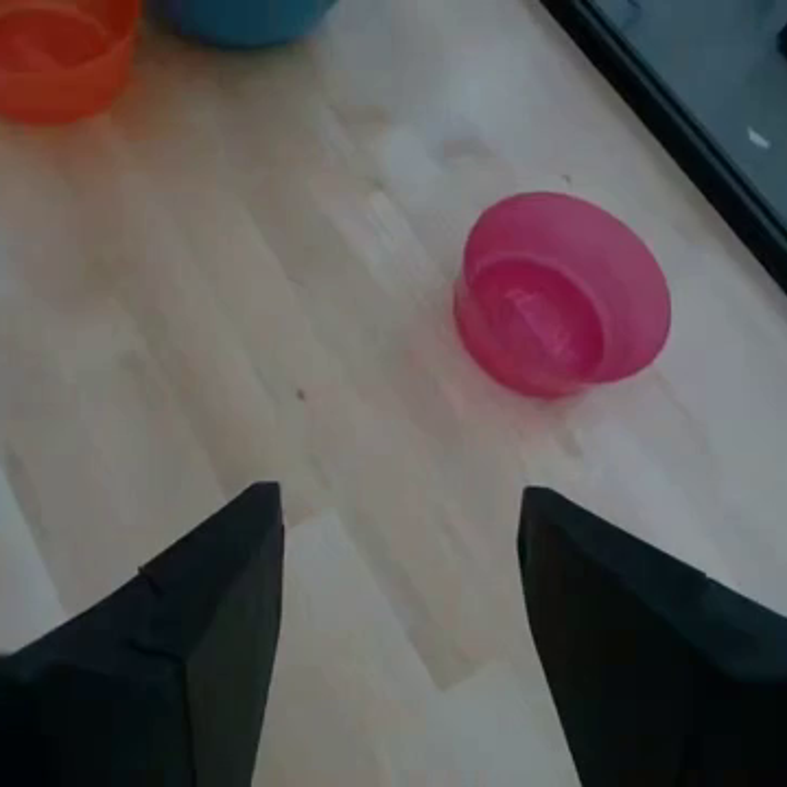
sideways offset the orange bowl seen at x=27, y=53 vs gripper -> Left: 7.6 inches
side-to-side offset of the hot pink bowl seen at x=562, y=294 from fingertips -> Right: 5.2 inches
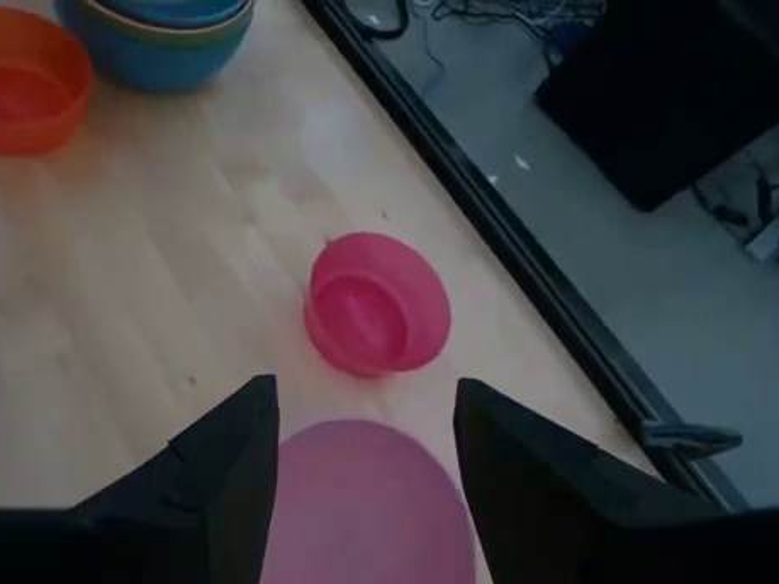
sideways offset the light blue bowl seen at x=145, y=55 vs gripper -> Left: 5.6 inches
